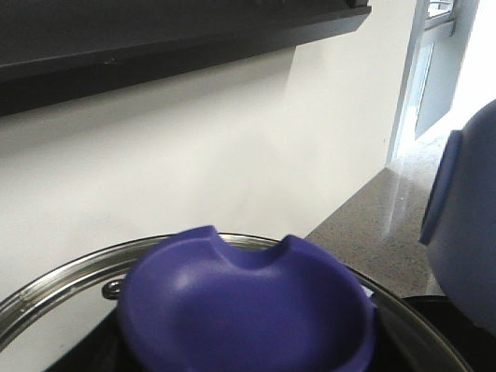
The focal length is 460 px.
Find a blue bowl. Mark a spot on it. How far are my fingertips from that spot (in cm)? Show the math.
Where the fingertips would meet: at (252, 336), depth ≈ 11.6 cm
Blue bowl: at (256, 336), depth ≈ 11.0 cm
Forward = object depth - fingertip depth = 11.0 - 11.6 = -0.6 cm
Right of the fingertips ≈ 0.1 cm
Down from the fingertips ≈ -0.2 cm
Total distance = √(forward² + right² + down²) = √((-0.6)² + 0.1² + (-0.2)²) = 0.6 cm
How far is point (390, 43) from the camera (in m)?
0.720
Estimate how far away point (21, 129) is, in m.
0.268
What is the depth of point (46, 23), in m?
0.211
